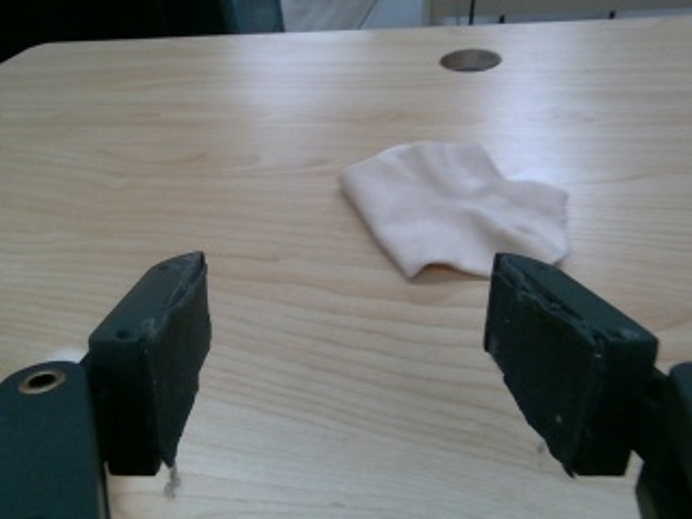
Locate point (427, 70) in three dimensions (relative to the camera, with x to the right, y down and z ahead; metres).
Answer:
(0.067, -0.159, 0.399)

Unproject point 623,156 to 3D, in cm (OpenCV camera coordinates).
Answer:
(16.0, -6.0, 28.3)

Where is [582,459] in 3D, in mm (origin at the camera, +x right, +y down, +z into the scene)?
(35, 30, 73)

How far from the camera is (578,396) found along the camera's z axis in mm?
72

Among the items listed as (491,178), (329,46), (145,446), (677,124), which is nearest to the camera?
(145,446)

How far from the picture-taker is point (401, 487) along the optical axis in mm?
159

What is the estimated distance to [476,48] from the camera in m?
0.42

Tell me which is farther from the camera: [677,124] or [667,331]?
[677,124]

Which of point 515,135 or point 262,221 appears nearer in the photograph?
point 262,221

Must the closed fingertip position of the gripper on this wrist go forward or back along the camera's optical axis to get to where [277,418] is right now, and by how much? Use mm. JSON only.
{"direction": "forward", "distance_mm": 67}

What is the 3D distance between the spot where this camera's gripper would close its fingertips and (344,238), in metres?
0.14

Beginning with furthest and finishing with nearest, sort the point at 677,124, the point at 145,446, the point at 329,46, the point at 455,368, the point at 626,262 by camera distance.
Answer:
1. the point at 329,46
2. the point at 677,124
3. the point at 626,262
4. the point at 455,368
5. the point at 145,446

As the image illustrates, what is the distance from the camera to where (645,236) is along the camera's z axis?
235 millimetres

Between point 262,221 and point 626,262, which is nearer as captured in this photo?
point 626,262

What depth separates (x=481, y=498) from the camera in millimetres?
155

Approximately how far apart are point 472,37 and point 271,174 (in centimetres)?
26.1

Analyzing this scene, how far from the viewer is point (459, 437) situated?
170mm

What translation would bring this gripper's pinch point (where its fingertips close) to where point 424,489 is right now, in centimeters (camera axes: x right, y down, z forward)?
(2.6, 7.0, 4.5)

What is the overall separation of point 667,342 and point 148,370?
199 millimetres

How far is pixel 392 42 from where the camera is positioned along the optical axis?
1.490 feet

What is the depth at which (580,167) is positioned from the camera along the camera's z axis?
0.915 feet

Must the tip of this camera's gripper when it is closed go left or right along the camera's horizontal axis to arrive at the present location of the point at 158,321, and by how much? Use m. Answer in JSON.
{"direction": "left", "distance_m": 0.029}

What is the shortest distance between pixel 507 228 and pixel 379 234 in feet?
0.20

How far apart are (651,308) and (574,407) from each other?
160 millimetres

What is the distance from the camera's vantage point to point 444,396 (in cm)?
18.1

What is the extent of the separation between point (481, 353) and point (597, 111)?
8.62 inches

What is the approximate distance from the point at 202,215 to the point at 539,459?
21.3cm
